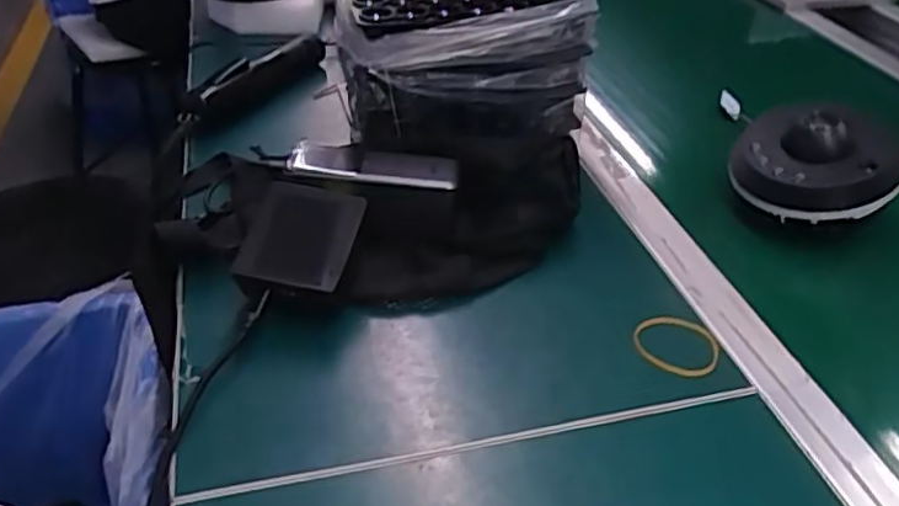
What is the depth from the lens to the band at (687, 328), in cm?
49.2
